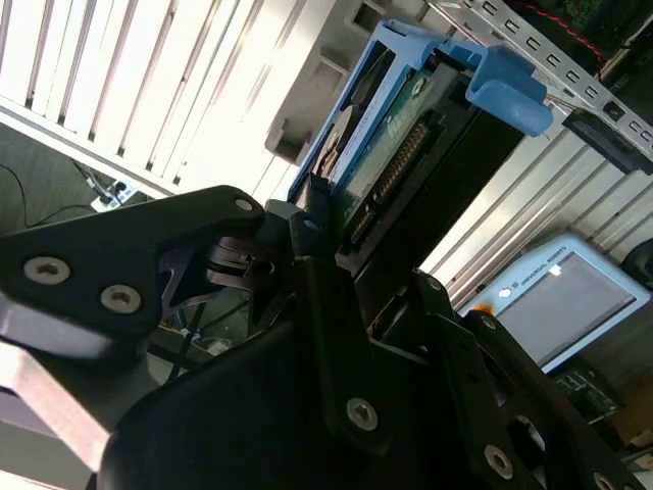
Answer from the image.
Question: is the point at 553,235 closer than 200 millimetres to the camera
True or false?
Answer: false

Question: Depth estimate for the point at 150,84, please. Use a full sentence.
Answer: The camera's distance to the point at 150,84 comes out to 495 millimetres.

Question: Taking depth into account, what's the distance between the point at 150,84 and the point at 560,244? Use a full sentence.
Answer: In the real scene, the point at 150,84 and the point at 560,244 are separated by 584 millimetres, point to point.

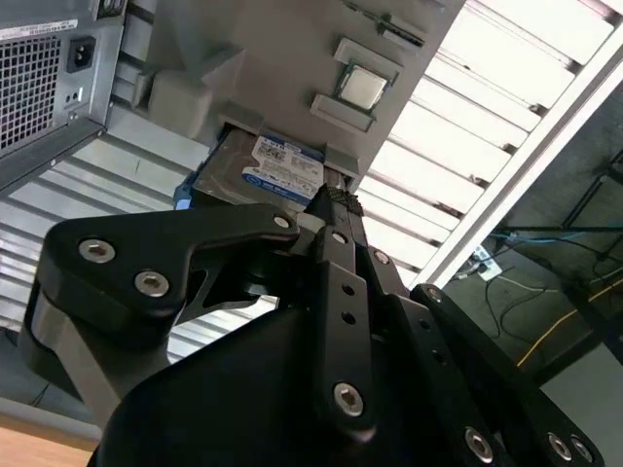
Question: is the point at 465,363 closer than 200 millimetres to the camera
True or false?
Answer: true

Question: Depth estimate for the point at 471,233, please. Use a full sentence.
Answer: The camera's distance to the point at 471,233 comes out to 412 millimetres.

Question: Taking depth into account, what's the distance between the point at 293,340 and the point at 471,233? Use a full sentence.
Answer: In the real scene, the point at 293,340 and the point at 471,233 are separated by 376 millimetres, point to point.

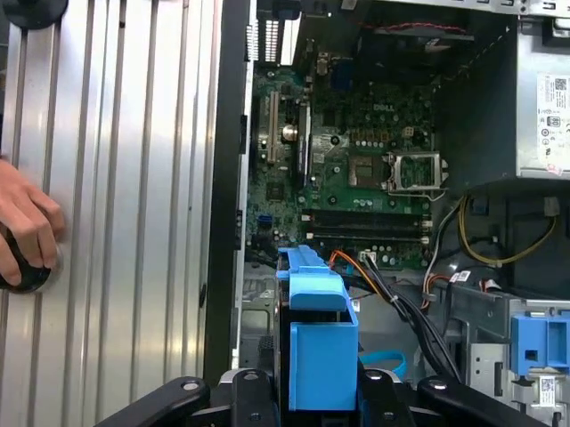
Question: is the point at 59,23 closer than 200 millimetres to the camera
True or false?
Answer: false

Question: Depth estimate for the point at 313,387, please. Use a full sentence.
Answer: The camera's distance to the point at 313,387 comes out to 107 millimetres.

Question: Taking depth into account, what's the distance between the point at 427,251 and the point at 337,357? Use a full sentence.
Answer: In the real scene, the point at 427,251 and the point at 337,357 are separated by 364 millimetres, point to point.

